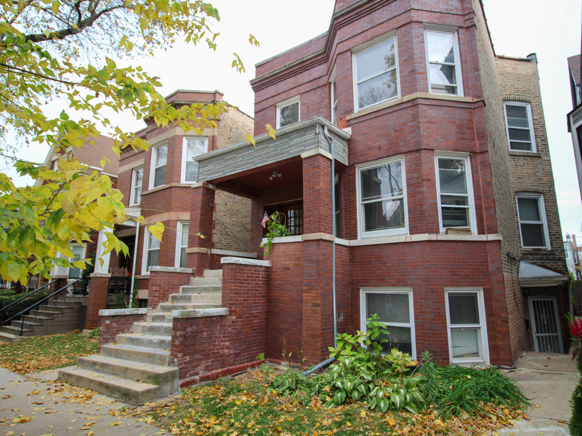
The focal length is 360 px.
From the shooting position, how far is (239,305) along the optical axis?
292 inches

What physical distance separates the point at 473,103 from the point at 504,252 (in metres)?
3.58

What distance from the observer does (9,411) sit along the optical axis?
214 inches

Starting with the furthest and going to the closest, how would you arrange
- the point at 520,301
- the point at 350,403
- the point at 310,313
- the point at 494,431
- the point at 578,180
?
1. the point at 578,180
2. the point at 520,301
3. the point at 310,313
4. the point at 350,403
5. the point at 494,431

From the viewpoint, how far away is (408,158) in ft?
26.3

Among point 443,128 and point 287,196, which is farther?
point 287,196

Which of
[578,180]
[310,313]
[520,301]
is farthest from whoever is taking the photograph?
[578,180]

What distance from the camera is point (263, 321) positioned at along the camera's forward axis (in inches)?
312

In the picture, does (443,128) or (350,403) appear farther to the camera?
(443,128)

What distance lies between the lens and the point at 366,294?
27.1 ft

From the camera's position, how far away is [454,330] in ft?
24.2

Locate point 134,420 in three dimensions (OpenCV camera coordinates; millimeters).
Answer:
(-2136, 2778, 4952)

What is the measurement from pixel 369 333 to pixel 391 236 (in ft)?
7.68

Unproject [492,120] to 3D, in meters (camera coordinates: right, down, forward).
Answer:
(5.39, -2.63, 9.32)

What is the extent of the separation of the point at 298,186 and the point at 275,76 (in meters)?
4.50

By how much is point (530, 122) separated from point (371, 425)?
13181 mm

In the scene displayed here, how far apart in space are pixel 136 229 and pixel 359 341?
37.0ft

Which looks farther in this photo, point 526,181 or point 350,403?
point 526,181

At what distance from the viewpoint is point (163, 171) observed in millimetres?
14947

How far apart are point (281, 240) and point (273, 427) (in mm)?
4158

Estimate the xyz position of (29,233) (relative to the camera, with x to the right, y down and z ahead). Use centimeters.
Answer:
(-174, 10, 244)

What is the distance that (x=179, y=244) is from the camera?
1346 centimetres

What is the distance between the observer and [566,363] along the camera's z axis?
7525mm
